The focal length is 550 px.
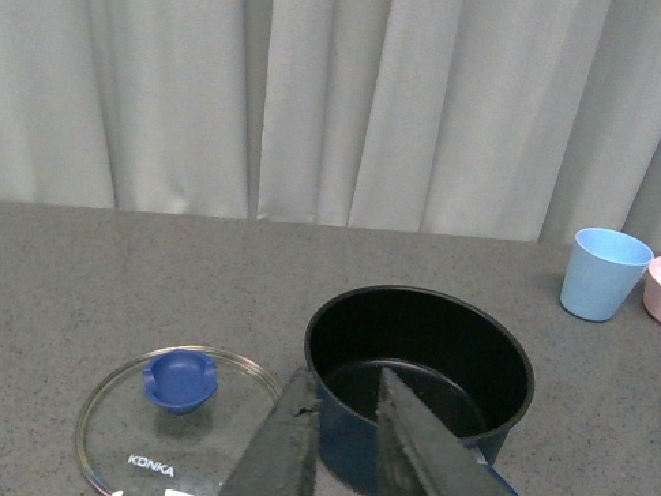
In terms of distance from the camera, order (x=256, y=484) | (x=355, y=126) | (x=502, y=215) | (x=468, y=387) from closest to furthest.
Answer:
(x=256, y=484), (x=468, y=387), (x=355, y=126), (x=502, y=215)

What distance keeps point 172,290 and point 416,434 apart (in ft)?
1.752

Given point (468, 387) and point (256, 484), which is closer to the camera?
point (256, 484)

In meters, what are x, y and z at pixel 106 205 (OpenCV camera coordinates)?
(-0.306, -0.059, 0.729)

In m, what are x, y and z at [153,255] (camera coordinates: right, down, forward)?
(-0.213, 0.009, 0.640)

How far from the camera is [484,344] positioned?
0.450 meters

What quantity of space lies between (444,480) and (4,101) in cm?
74.9

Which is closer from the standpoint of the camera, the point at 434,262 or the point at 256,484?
the point at 256,484

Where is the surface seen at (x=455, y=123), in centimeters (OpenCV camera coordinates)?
(15.4, -15.3, 69.7)

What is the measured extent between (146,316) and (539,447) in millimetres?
381

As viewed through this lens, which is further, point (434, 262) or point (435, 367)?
point (434, 262)

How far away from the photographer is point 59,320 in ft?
1.696

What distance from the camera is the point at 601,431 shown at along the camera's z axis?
0.474 metres

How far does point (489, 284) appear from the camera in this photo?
2.188 ft

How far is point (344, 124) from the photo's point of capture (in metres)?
0.692

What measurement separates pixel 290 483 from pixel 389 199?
67.6cm

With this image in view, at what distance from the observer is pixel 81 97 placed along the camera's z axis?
0.654 meters

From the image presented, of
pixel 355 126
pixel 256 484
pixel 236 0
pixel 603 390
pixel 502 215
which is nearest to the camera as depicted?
pixel 256 484

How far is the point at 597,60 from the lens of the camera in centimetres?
68.3

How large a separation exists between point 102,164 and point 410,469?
71.1 cm

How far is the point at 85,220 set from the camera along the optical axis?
2.284ft

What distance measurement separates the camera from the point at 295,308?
577mm

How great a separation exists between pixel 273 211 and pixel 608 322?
0.424 m
